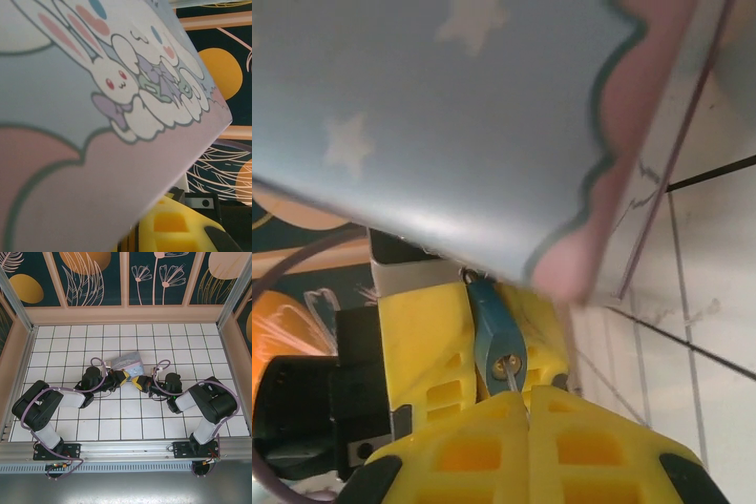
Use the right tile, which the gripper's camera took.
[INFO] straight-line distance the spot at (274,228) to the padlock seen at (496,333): 0.738m.
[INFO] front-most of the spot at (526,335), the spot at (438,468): The spot at (438,468).
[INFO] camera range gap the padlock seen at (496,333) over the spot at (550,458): 0.042m.
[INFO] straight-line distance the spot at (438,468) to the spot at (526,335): 0.055m.
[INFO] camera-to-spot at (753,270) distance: 0.181m.
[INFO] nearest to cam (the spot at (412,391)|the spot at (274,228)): The spot at (412,391).
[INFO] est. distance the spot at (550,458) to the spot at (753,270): 0.161m.
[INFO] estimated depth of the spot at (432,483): 0.058m.
